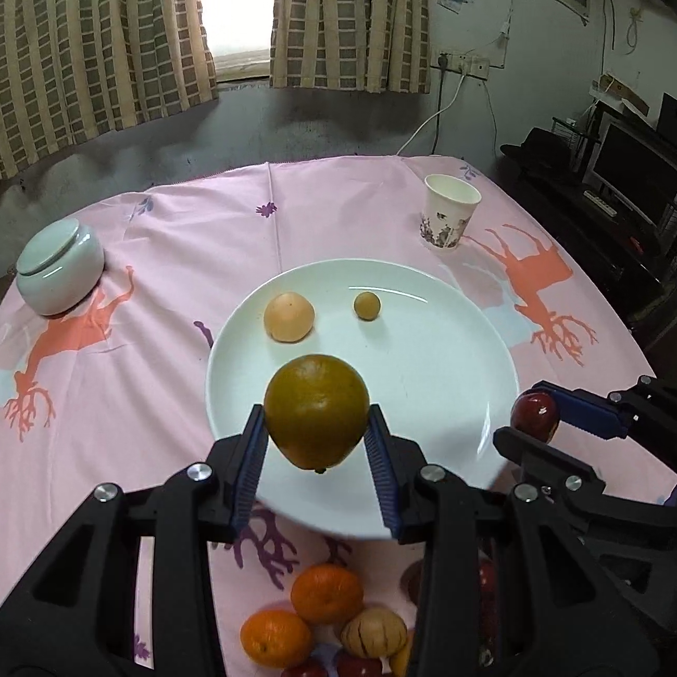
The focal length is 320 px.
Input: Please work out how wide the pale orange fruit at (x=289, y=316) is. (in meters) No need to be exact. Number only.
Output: 0.05
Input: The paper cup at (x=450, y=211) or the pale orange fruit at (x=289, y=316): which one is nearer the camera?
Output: pale orange fruit
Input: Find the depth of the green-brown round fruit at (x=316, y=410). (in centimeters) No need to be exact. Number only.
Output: 10
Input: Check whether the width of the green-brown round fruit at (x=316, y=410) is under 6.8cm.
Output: yep
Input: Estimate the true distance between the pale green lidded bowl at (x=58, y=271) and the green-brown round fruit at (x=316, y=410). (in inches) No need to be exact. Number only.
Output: 15
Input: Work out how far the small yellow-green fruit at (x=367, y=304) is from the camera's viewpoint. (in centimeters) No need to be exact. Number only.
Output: 29
